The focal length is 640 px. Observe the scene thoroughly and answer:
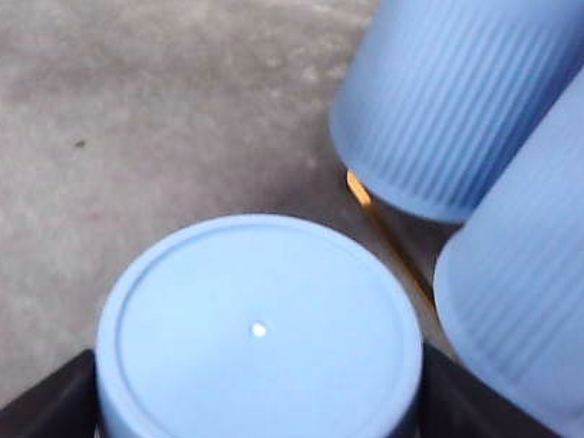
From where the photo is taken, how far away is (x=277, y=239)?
0.390ft

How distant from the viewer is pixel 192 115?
30.6cm

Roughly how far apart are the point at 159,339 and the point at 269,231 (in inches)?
1.15

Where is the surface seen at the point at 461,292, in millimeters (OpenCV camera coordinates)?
(49, 21, 190)

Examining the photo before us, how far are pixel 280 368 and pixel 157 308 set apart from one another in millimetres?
23

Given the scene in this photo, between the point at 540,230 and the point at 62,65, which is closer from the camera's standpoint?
the point at 540,230

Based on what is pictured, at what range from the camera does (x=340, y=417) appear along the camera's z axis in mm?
96

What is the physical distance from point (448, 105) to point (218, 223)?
0.103 meters

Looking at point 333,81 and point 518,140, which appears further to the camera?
point 333,81

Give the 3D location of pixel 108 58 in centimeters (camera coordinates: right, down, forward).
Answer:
(-9.4, -8.2, 32.7)

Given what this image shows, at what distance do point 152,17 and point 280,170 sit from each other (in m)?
0.130

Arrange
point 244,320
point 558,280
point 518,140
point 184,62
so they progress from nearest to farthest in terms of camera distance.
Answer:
point 244,320, point 558,280, point 518,140, point 184,62

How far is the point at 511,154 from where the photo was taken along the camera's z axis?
205 mm

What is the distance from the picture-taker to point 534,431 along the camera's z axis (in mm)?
91

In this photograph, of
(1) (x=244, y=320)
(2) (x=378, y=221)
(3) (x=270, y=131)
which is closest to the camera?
(1) (x=244, y=320)

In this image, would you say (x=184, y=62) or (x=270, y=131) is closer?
(x=270, y=131)

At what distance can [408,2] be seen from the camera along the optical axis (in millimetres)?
194

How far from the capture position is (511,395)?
18.0cm

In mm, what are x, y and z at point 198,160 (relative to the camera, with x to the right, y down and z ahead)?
(-42, -26, 288)

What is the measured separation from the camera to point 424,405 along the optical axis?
0.112 metres

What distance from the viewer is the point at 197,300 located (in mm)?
108

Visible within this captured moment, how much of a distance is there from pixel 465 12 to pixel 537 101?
0.035 m

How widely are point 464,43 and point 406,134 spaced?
35 millimetres
